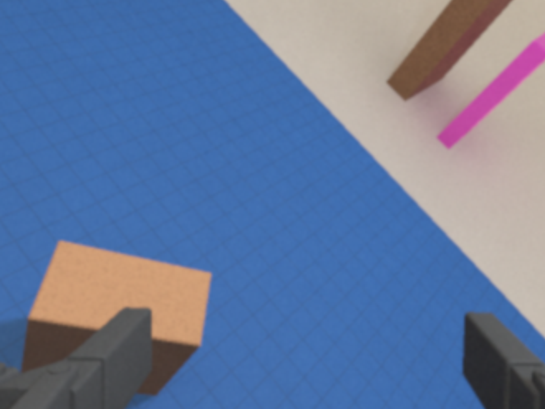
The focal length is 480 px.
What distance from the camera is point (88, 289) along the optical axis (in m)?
0.23

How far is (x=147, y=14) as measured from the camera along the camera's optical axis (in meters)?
0.48

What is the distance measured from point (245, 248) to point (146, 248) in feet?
0.24

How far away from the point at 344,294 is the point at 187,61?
26.5 centimetres

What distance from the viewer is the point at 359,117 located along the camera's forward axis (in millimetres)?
1789

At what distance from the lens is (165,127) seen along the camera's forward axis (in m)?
0.42

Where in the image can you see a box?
[103, 291]

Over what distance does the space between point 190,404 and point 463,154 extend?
187.0 cm

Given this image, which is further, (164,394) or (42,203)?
(42,203)

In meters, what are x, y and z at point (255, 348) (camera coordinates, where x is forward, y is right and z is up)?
(0.345, -0.010, -0.098)

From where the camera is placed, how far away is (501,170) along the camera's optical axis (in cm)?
199.3

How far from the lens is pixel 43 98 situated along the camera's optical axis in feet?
1.26

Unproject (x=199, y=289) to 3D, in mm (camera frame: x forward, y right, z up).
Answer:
(250, -35, -41)

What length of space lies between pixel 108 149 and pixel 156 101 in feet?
0.23

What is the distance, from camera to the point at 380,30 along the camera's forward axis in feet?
7.33

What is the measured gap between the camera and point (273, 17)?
1920mm
